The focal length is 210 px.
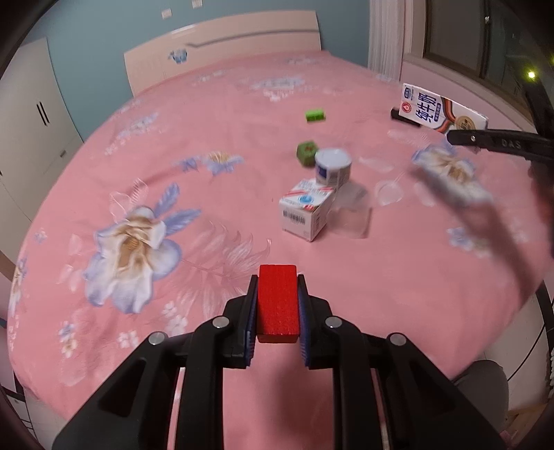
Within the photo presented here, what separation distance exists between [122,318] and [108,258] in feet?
0.399

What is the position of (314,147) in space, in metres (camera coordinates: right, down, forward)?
(0.058, -0.137, 0.332)

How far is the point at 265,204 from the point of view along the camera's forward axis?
29.6 cm

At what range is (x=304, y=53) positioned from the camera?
1340mm

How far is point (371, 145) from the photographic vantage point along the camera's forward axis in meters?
0.371

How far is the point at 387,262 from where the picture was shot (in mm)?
213

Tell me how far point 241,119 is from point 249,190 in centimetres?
29.7

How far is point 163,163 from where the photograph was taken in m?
0.393

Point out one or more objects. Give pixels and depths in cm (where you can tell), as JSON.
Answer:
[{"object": "bed", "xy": [104, 145]}, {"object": "red block", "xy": [278, 301], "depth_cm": 10.0}]

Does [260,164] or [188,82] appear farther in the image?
[188,82]

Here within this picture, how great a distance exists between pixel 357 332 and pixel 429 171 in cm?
37.4

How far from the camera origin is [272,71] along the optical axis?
0.897 metres

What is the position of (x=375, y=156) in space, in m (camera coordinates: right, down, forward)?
(0.177, -0.136, 0.348)

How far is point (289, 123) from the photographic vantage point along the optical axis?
0.453 meters

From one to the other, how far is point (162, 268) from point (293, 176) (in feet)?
0.772

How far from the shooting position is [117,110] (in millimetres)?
1074

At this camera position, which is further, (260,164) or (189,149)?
(189,149)

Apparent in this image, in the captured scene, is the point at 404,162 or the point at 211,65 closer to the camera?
the point at 404,162
